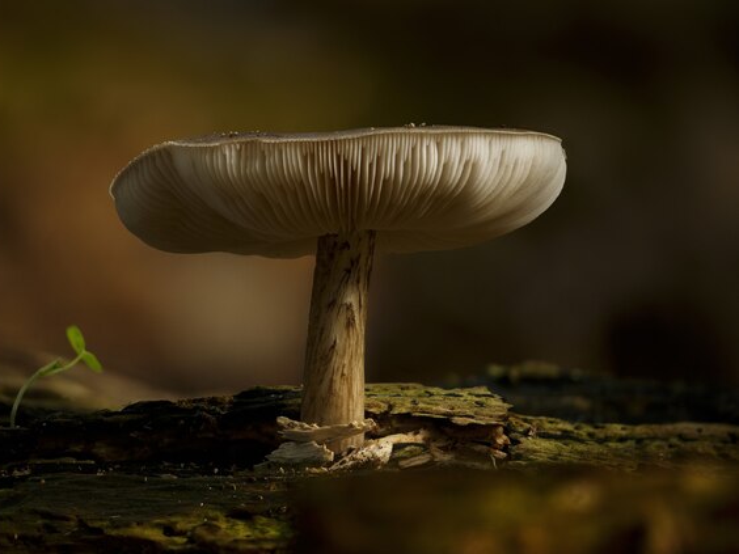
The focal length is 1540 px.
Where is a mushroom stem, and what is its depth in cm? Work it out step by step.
Pixel: (337, 333)
Endpoints: (329, 445), (345, 233)
Size in pixels = √((345 − 329)² + (445 − 233)²) = 213 px
Actual size ≈ 4.0 cm
Depth = focal length × actual size / size in pixels = 1540 × 4.0 / 213 = 28.9 cm
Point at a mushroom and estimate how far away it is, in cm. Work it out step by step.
Pixel: (338, 215)
Endpoints: (134, 231), (558, 191)
Size in pixels = √((558 − 134)² + (231 − 191)²) = 426 px
Actual size ≈ 7.8 cm
Depth = focal length × actual size / size in pixels = 1540 × 7.8 / 426 = 28.2 cm
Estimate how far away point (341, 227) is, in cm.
29.3
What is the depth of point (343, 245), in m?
0.296
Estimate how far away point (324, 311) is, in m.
0.294
